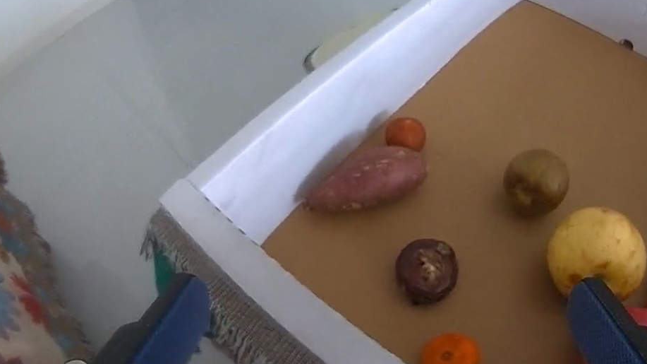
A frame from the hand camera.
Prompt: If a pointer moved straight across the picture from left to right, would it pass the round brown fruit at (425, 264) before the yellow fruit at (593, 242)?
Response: Yes

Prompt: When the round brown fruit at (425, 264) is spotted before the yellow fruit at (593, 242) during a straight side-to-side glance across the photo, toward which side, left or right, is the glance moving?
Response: Right

